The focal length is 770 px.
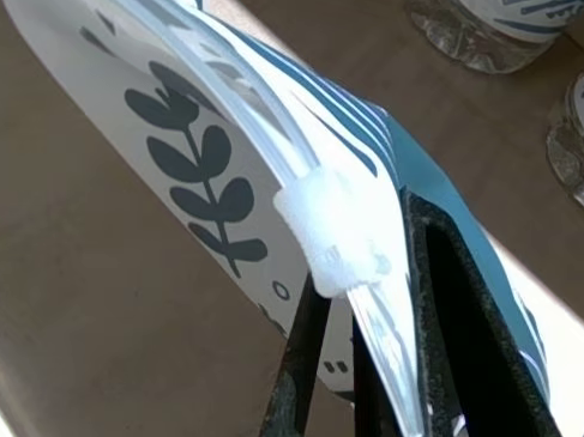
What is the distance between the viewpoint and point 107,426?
17.9cm

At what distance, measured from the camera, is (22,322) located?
0.183 metres

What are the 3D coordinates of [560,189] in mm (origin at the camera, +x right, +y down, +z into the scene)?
(106, -12, 303)

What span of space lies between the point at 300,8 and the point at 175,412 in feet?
0.546

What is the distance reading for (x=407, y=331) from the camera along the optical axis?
3.55 inches

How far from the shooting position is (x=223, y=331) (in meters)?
0.205

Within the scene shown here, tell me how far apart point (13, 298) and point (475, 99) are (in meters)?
0.198

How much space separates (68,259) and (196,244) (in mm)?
35

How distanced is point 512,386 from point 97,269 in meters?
0.134

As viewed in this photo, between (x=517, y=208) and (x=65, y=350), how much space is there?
174 mm

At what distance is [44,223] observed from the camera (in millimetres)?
199

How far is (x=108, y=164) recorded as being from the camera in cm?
21.7

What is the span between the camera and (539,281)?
0.887 feet

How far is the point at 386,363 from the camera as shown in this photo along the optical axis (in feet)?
0.287

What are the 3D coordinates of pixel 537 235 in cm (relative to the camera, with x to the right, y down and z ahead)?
(9.0, 0.6, 28.2)

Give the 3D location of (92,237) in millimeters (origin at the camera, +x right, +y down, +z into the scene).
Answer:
(-52, 5, 204)

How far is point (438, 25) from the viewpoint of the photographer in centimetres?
30.7

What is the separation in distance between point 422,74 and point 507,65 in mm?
39
